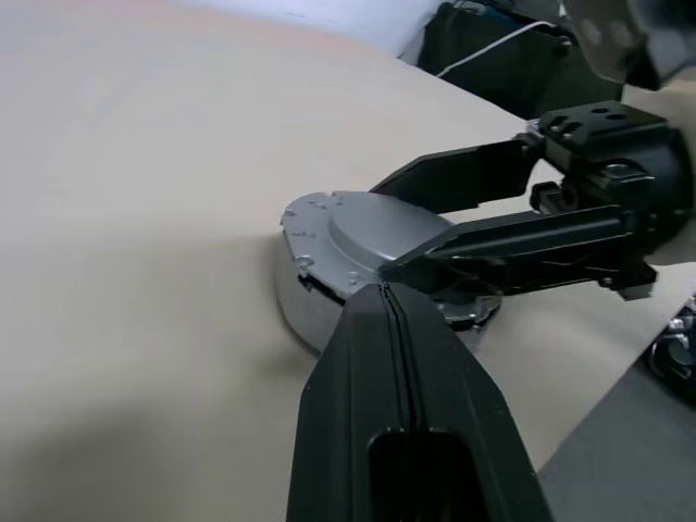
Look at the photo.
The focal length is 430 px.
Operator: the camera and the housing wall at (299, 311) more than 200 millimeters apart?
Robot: no
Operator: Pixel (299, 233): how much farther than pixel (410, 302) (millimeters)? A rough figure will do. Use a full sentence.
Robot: Compared with pixel (410, 302), pixel (299, 233) is farther from the lens by 84 millimeters.
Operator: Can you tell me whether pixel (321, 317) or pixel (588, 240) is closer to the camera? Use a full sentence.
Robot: Of pixel (321, 317) and pixel (588, 240), the lower depth value goes to pixel (588, 240).
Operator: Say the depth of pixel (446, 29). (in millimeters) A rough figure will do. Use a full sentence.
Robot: From the lens, pixel (446, 29) is about 1033 millimeters away.
